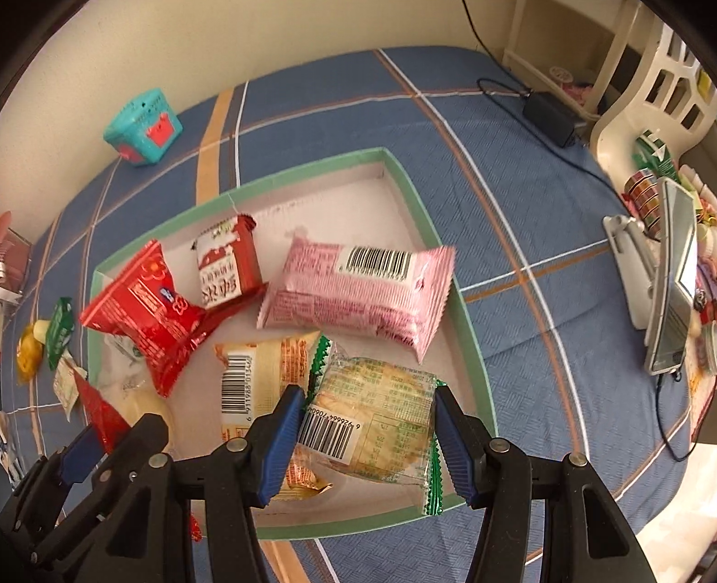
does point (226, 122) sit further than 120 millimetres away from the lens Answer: Yes.
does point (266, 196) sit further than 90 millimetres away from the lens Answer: Yes.
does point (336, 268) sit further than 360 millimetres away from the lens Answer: No.
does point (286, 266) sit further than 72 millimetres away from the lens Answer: Yes.
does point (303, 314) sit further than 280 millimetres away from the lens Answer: No.
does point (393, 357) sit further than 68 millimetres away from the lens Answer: Yes.
